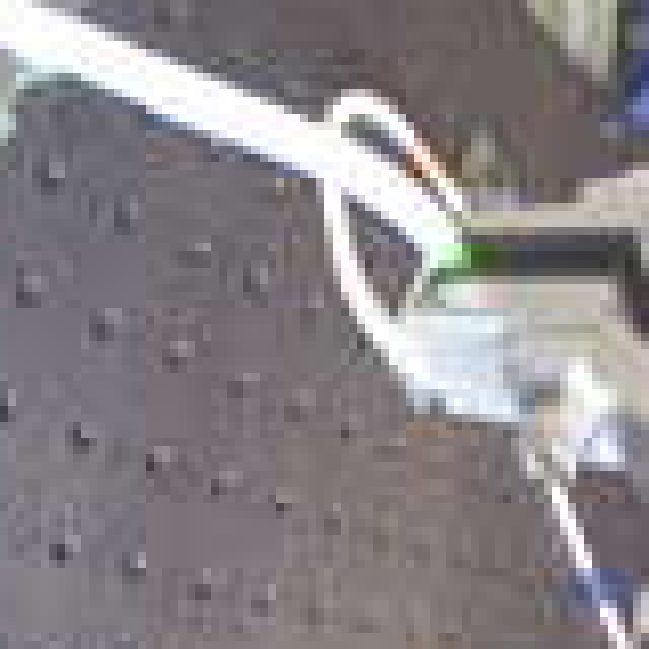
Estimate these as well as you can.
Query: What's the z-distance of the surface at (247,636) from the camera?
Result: Measured from the camera, the surface at (247,636) is 10.8 in away.
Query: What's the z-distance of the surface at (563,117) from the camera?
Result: Measured from the camera, the surface at (563,117) is 15.6 in away.
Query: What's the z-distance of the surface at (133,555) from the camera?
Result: Measured from the camera, the surface at (133,555) is 9.7 in away.
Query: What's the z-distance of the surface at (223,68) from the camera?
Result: Measured from the camera, the surface at (223,68) is 10.5 in away.
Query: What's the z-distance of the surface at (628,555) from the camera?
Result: Measured from the camera, the surface at (628,555) is 17.4 in away.
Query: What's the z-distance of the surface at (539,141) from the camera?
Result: Measured from the camera, the surface at (539,141) is 15.0 in away.
